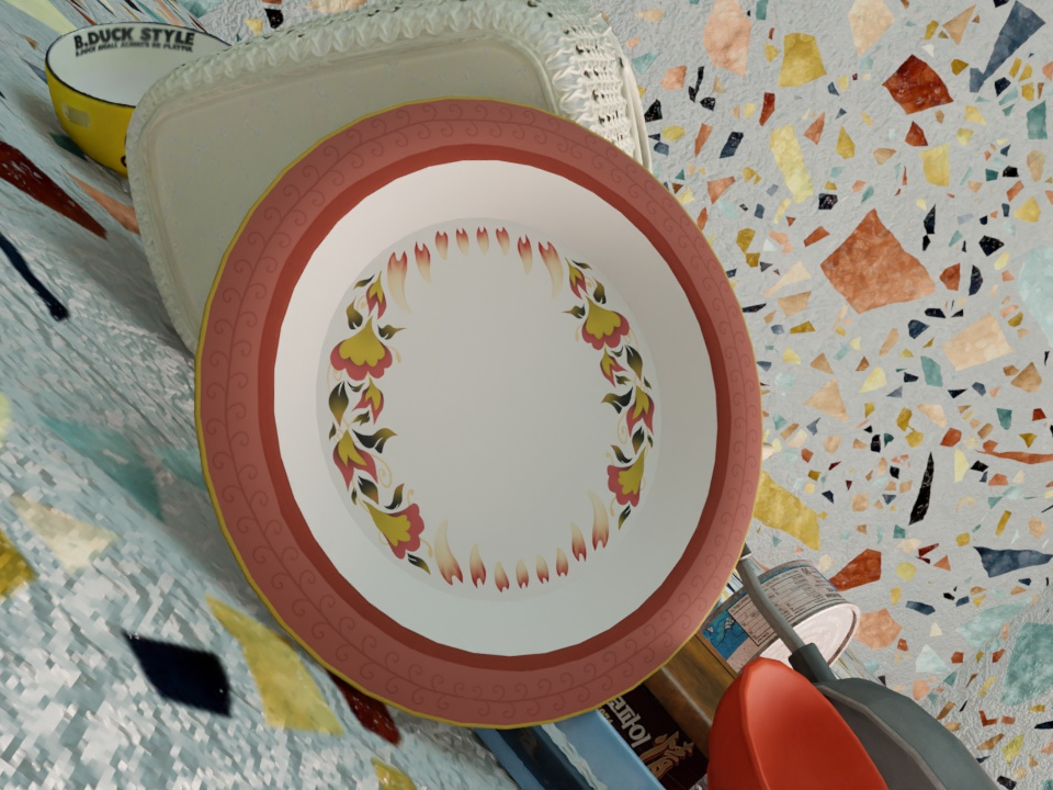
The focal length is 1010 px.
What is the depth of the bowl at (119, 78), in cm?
61.1
